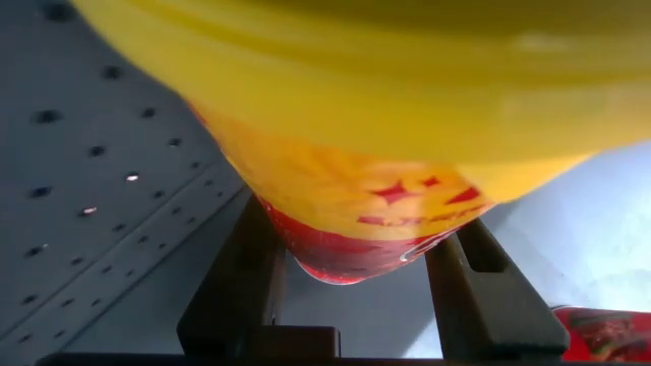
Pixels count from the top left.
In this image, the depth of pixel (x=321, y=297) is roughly 21.5 centimeters.
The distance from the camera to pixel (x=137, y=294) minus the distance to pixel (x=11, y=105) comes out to 11.5 centimeters.
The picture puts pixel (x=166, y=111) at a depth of 14.6 centimeters.
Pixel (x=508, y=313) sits 6.8 centimeters from the camera.
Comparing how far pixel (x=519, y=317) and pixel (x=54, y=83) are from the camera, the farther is pixel (x=54, y=83).
